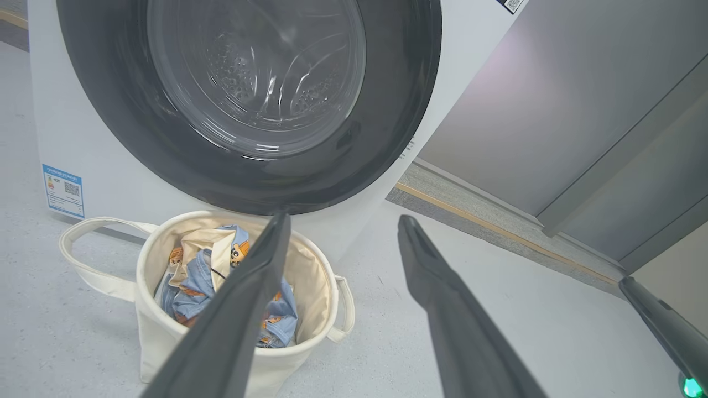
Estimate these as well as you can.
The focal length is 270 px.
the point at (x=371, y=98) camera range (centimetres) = 38.2
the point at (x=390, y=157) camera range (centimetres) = 41.5
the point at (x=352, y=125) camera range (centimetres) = 40.7
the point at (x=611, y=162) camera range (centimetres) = 146.8
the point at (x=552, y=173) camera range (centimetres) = 153.6
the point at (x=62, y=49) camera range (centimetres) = 34.1
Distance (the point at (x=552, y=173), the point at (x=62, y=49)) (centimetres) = 196.6
